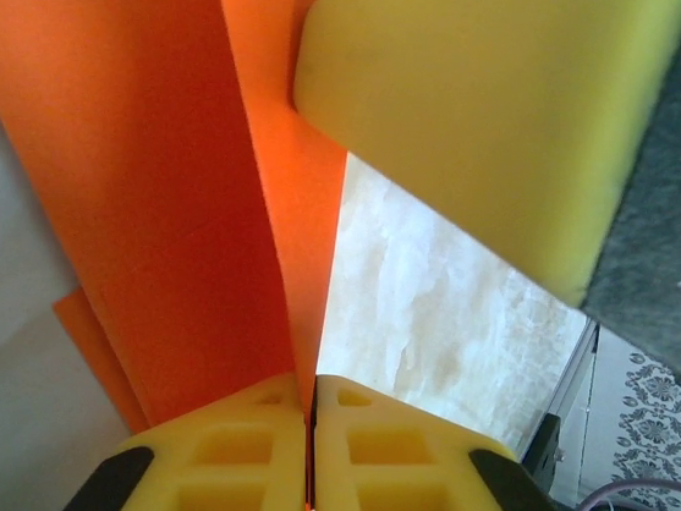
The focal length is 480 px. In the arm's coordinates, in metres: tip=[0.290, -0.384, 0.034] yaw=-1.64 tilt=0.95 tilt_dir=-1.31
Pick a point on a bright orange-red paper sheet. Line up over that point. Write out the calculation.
Bright orange-red paper sheet: at (132, 50)
Going straight down, the gripper lands at: (256, 375)
Gap right in the picture ≈ -0.024 m
Gap up in the picture ≈ 0.063 m
Picture right, in the arm's axes = (cos(yaw), sin(yaw)) = (cos(-1.64), sin(-1.64)) = (-0.069, -0.998)
Picture up, in the arm's axes = (-sin(yaw), cos(yaw)) = (0.998, -0.069)
Move = gap right × picture right + gap up × picture up = -0.024 × (-0.069, -0.998) + 0.063 × (0.998, -0.069) = (0.065, 0.020) m
Goal = tip + move = (0.290, -0.384) + (0.065, 0.020) = (0.355, -0.364) m
Length of the move = √(0.065² + 0.020²) = 0.068 m
Already lined up (within 0.02 m)? 0.068 ≥ 0.02, so no
